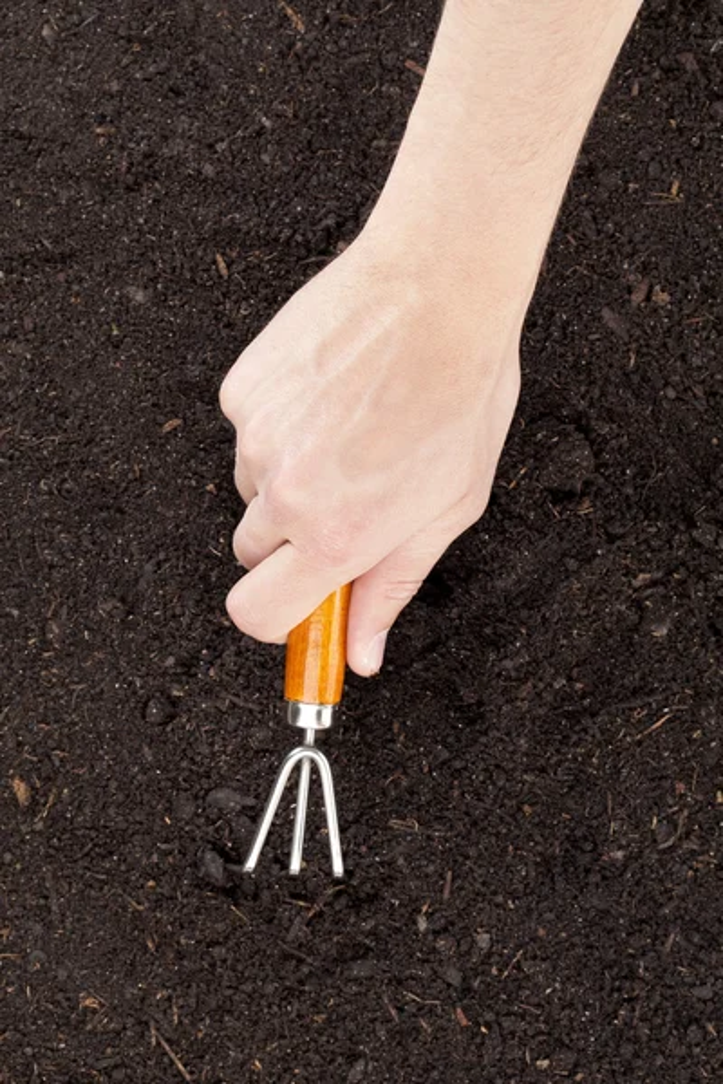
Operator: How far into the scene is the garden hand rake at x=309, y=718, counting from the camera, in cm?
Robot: 57.0
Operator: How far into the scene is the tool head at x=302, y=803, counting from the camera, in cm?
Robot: 57.5
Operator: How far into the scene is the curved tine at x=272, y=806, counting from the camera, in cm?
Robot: 57.7
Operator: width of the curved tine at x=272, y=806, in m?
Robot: 0.004
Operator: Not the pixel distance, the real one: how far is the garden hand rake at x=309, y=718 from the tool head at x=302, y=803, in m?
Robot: 0.029
